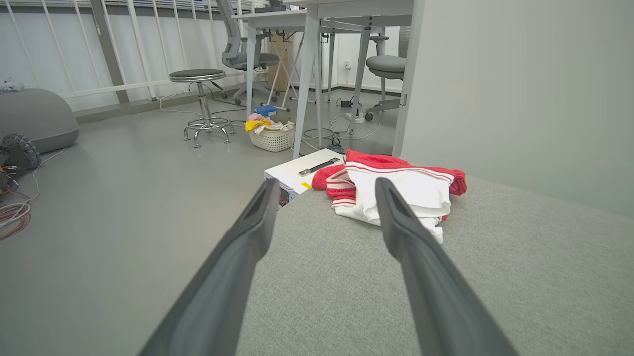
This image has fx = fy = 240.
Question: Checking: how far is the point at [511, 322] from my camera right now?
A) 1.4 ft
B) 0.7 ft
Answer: B

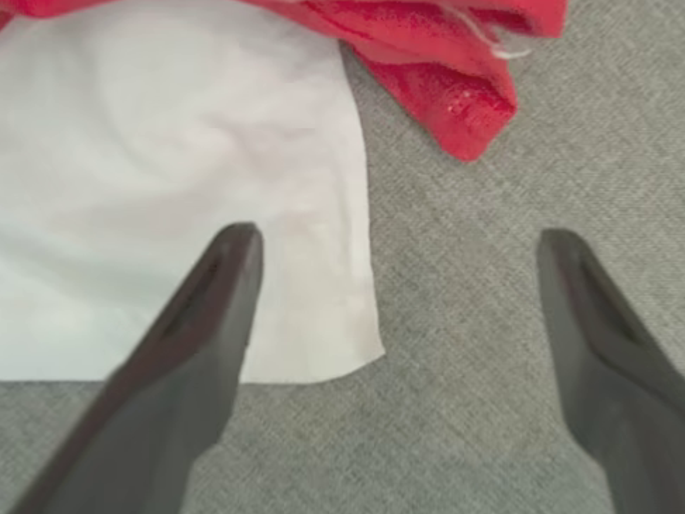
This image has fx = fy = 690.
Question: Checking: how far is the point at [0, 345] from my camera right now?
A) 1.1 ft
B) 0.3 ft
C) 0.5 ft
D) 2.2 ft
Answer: C

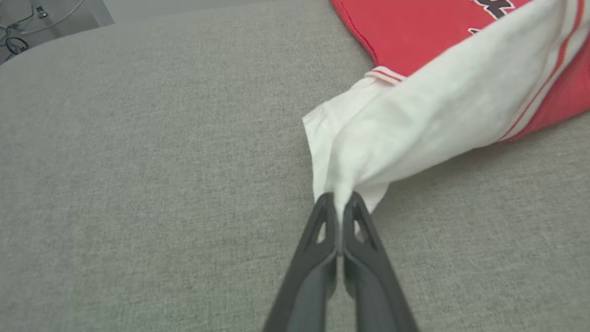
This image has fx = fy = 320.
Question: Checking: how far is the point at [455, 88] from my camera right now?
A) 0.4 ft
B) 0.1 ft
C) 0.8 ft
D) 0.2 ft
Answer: A

